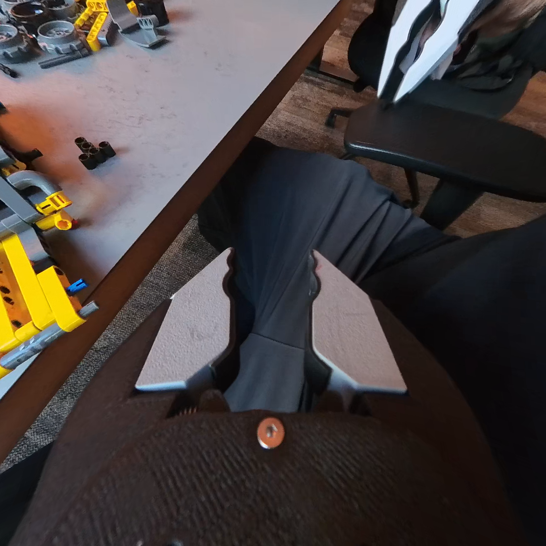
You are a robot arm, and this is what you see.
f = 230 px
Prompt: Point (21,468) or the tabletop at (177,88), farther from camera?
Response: the tabletop at (177,88)

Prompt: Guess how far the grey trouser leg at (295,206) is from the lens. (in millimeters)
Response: 255 mm

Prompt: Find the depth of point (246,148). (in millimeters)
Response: 304 mm

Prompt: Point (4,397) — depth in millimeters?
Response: 111 mm

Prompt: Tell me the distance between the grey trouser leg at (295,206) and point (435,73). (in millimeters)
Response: 217 mm

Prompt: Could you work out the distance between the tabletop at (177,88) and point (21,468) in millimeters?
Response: 320 mm

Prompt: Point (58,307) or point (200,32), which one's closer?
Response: point (58,307)

